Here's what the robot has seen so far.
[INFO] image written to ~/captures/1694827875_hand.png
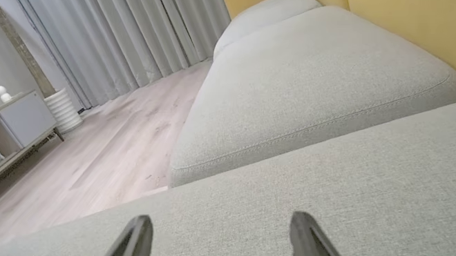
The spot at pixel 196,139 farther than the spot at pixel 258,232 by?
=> 40.2 cm
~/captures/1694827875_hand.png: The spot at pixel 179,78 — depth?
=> 351.2 cm
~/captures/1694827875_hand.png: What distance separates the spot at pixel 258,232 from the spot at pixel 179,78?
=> 328.8 cm
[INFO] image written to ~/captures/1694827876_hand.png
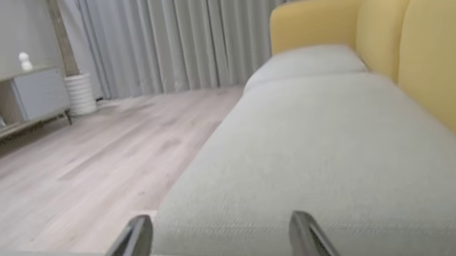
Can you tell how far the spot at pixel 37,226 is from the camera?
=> 130.3 cm
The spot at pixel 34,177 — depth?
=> 187.3 cm
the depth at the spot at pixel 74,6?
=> 390.5 cm
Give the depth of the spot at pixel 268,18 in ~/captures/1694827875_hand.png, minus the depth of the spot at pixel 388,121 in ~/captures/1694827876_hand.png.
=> 116.8 cm
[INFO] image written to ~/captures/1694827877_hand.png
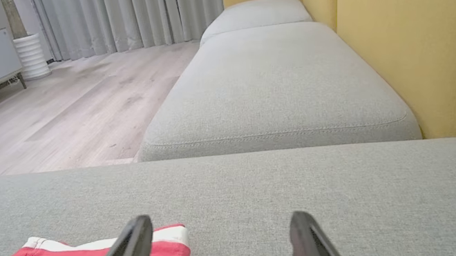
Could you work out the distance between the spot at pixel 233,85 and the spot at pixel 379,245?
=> 60.9 cm
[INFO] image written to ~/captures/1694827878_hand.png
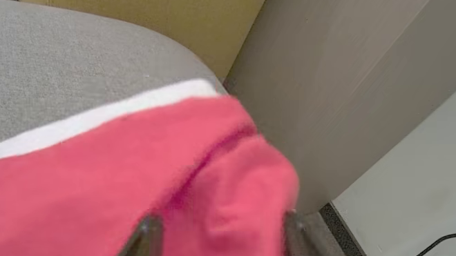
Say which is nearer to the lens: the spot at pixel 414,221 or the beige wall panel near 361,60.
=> the beige wall panel near 361,60
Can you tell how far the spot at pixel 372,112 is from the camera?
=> 52.4 cm
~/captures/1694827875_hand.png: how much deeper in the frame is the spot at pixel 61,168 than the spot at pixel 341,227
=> 208.8 cm
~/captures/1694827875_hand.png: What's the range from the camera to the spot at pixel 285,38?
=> 117.1 cm
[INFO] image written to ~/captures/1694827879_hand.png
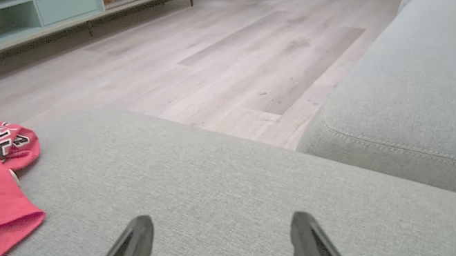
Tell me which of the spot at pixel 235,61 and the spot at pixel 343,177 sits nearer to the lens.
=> the spot at pixel 343,177
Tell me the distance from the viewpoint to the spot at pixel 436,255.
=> 24.9 cm
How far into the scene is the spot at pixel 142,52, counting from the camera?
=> 214.6 cm
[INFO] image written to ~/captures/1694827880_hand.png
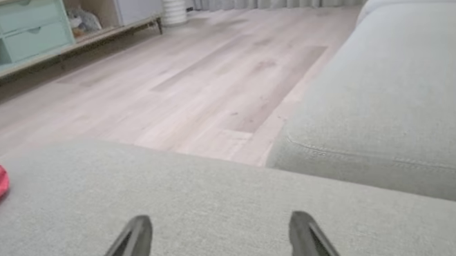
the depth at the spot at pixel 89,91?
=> 200.8 cm
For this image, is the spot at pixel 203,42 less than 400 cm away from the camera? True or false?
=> true
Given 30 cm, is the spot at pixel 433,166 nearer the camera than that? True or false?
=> false
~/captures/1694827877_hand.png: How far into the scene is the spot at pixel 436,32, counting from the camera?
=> 66.0 cm
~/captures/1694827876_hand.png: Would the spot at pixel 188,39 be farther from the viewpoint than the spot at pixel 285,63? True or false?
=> true
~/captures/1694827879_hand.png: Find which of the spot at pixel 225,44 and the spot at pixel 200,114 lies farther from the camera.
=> the spot at pixel 225,44
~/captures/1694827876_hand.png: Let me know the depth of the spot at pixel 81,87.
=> 333.8 cm
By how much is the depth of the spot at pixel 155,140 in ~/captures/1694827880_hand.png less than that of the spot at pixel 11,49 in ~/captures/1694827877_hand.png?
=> 155.3 cm
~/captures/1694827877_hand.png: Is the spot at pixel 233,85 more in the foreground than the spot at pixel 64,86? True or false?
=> true
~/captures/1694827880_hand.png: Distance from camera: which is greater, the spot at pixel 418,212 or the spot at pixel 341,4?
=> the spot at pixel 341,4
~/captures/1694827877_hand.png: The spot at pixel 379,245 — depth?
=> 29.3 cm
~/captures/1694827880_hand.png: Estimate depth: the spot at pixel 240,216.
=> 32.2 cm
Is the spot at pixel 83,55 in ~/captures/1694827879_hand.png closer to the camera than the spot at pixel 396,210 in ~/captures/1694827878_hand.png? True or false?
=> false
